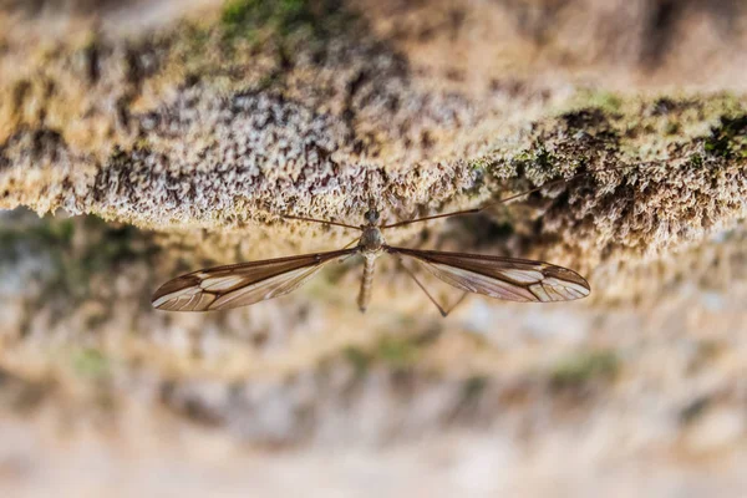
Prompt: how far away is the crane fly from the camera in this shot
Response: about 11.5 centimetres

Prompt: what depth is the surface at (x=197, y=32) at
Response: about 8.8 centimetres

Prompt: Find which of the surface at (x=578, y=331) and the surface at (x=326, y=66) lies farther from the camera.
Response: the surface at (x=578, y=331)

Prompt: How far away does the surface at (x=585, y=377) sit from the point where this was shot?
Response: about 16.1 centimetres

